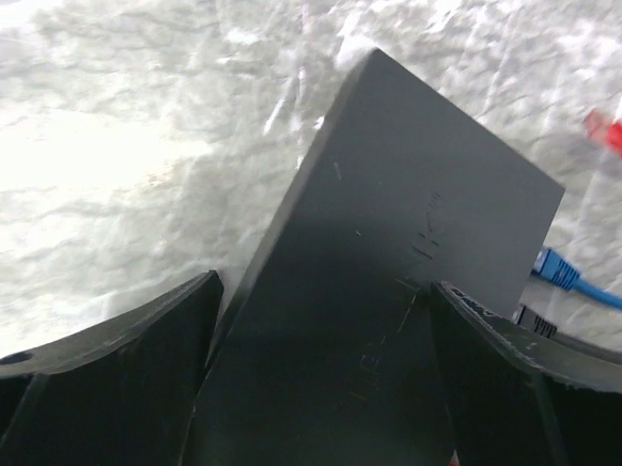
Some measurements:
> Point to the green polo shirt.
Green polo shirt not found.
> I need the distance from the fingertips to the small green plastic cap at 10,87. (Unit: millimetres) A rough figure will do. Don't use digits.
Can't see any small green plastic cap.
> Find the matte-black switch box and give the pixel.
407,193
